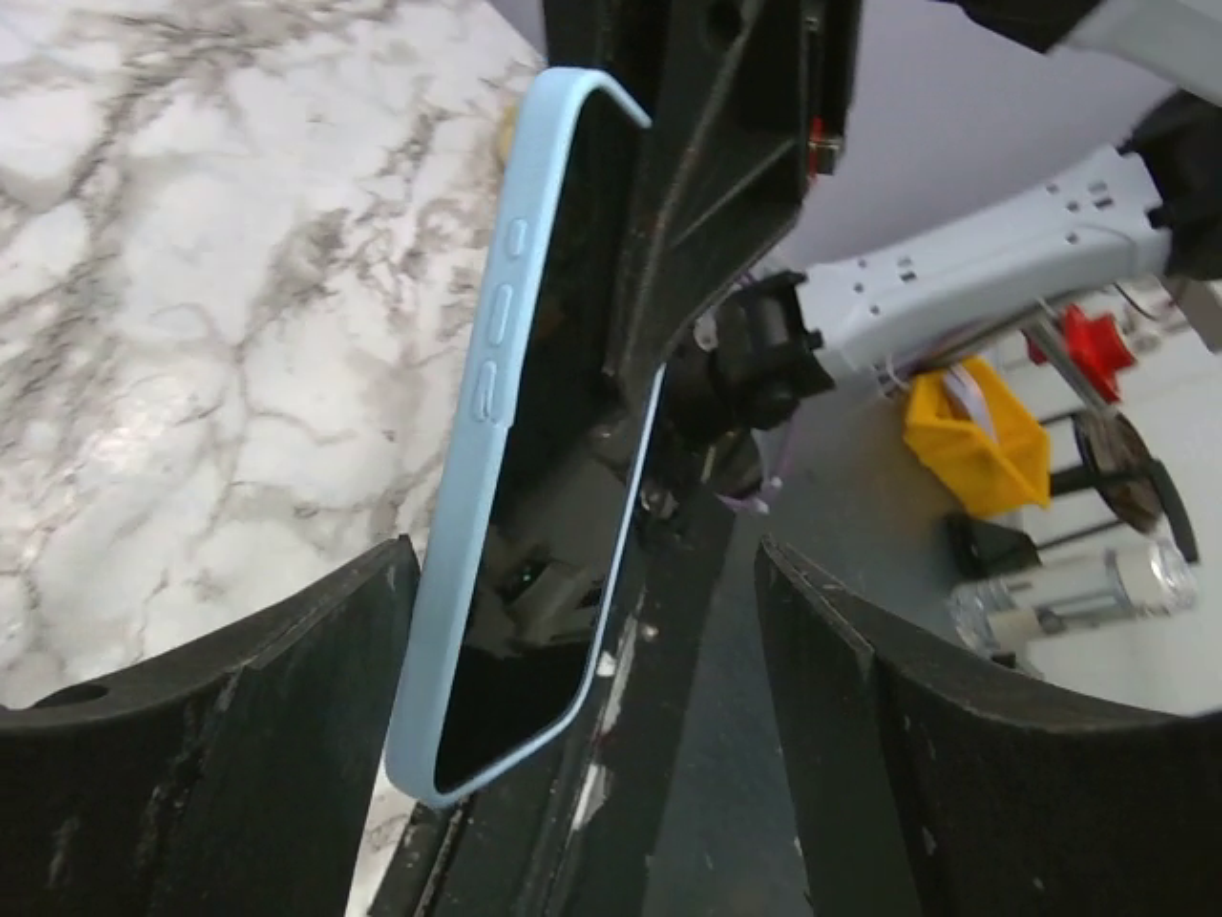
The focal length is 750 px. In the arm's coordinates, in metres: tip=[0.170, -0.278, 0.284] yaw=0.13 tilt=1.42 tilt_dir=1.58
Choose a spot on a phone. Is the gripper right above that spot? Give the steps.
Phone: at (512, 669)
Where the gripper would land: (540, 584)
Offset right in the image: about 0.001 m
Offset up in the image: about -0.015 m
Image right, in the arm's axes = (cos(yaw), sin(yaw)) = (cos(0.13), sin(0.13)) = (0.992, 0.130)
Image up, in the arm's axes = (-sin(yaw), cos(yaw)) = (-0.130, 0.992)
Move = offset right * image right + offset up * image up = 0.001 * (0.992, 0.130) + (-0.015) * (-0.130, 0.992) = (0.003, -0.015) m
Goal = tip + move = (0.170, -0.278) + (0.003, -0.015) = (0.173, -0.293) m
Length of the move = sqrt(0.003^2 + (-0.015)^2) = 0.015 m
Lined up (within 0.02 m)? 0.015 < 0.02, so yes
